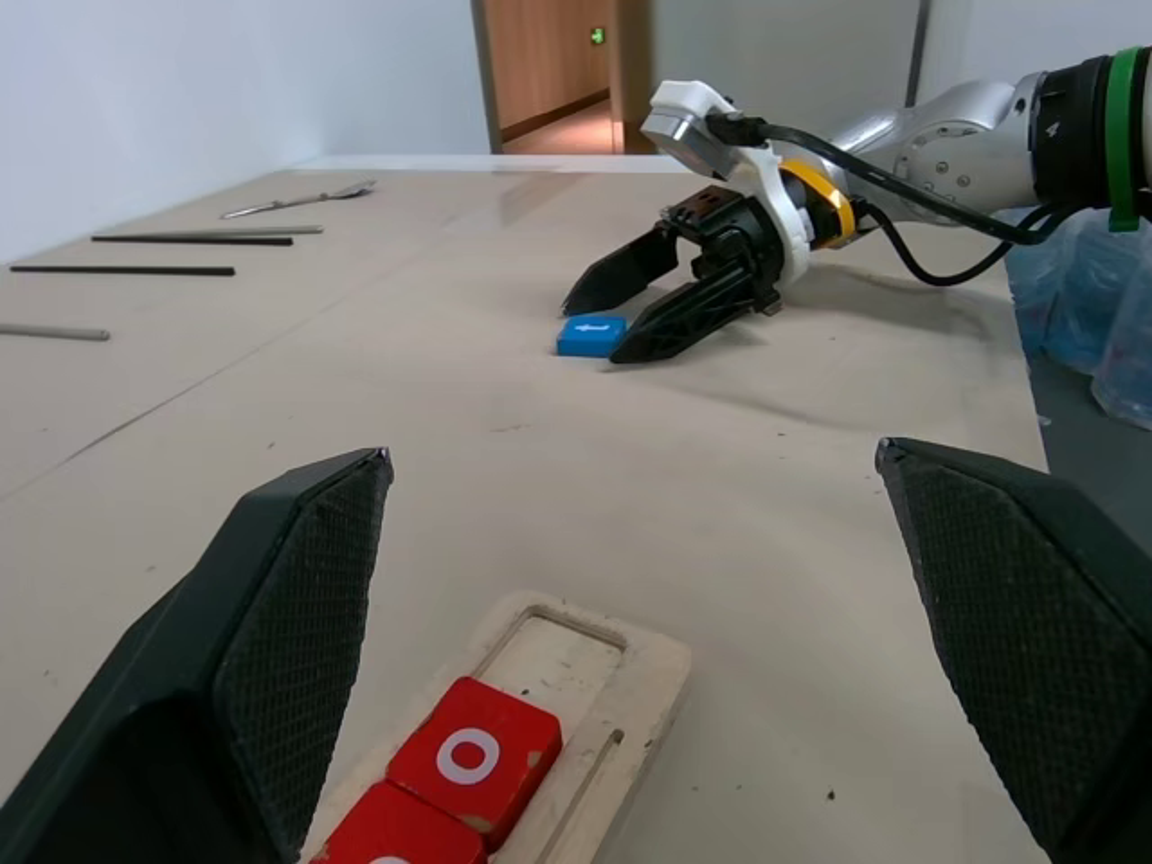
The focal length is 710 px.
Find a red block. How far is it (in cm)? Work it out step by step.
Pixel: (477, 760)
Opposite edges: (442, 808), (517, 700)
Apparent size = √((517 − 442)² + (808 − 700)²) = 131 px
Actual size ≈ 2.9 cm
Distance from the camera = focal length × actual size / apparent size = 710 × 2.9 / 131 = 15.7 cm
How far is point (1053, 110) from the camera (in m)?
0.305
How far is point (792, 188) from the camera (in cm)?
35.0
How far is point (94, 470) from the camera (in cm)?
31.3
